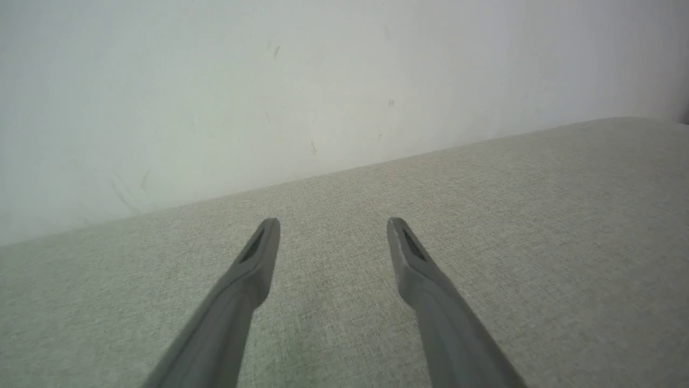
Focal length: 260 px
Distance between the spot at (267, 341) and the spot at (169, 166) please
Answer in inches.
12.1
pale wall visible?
yes
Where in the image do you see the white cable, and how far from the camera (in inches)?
not in the image
